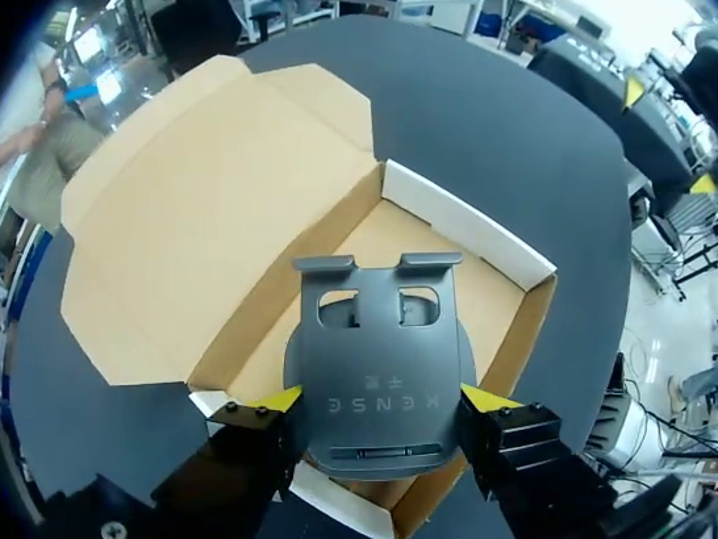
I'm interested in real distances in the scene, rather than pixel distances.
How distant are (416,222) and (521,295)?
0.103 metres

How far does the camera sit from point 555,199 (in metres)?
0.235

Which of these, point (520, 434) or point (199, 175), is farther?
point (199, 175)

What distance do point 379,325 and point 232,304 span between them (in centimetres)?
9.1

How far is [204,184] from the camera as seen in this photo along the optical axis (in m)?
0.153

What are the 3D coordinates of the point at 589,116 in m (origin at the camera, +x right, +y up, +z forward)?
(0.436, 0.318, 0.335)

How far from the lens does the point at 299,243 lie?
16.8 centimetres

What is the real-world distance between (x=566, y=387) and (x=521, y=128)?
0.311m

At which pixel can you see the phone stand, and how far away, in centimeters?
(379, 347), 10.2 centimeters

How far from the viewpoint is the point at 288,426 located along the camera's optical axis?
8.4cm

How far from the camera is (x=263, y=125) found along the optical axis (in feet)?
0.560

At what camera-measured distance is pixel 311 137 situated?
178mm

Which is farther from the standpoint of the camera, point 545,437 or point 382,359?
point 382,359

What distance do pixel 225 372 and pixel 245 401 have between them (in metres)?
0.026

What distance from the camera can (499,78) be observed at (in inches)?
13.55

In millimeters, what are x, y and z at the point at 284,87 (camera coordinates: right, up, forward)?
(-62, 146, 181)

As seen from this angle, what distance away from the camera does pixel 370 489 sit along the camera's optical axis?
0.457 ft
